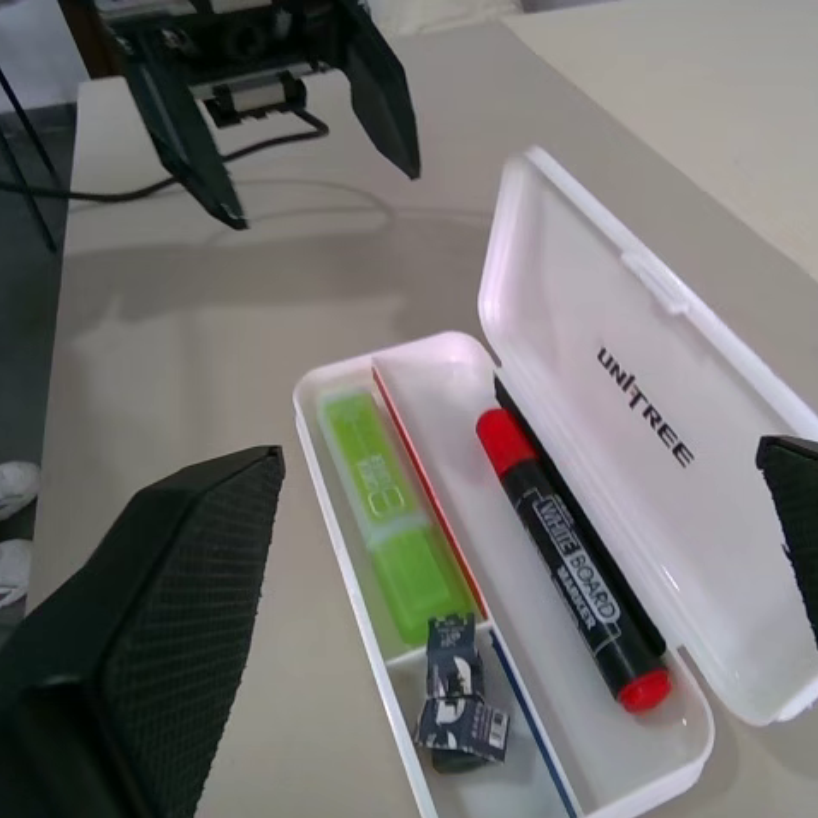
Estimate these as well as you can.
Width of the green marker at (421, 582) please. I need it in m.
0.021 metres
